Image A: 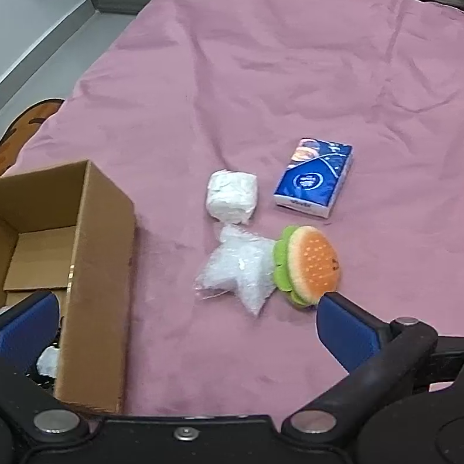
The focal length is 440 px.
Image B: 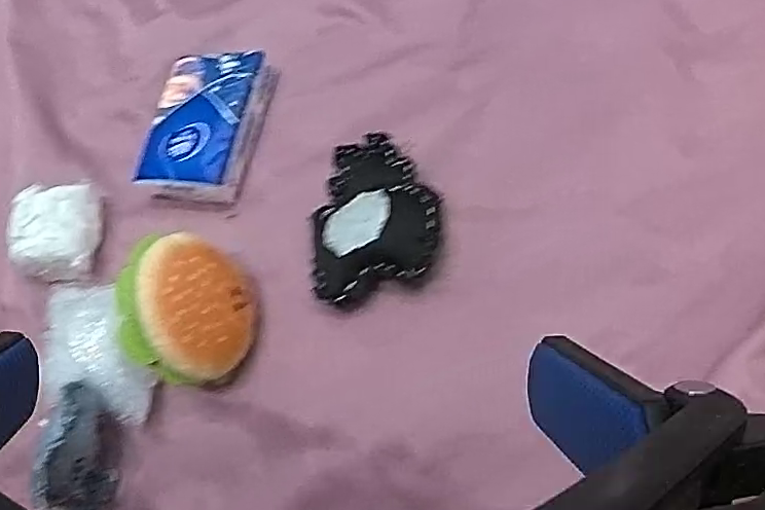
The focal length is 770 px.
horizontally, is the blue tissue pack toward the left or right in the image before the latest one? Right
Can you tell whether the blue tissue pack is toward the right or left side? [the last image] Left
